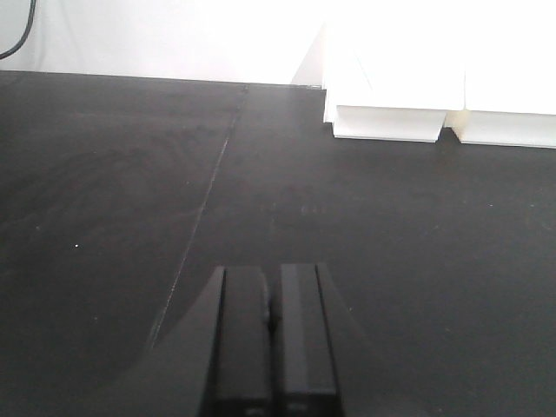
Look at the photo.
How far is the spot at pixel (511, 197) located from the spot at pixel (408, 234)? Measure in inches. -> ~5.4 in.
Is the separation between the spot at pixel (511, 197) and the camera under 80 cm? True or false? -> True.
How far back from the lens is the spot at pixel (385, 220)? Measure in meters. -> ~0.403 m.
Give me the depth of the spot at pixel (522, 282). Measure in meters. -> ~0.341 m.
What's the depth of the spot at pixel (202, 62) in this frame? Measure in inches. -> ~28.7 in.
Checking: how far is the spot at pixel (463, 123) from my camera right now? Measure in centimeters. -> ~53.0 cm.
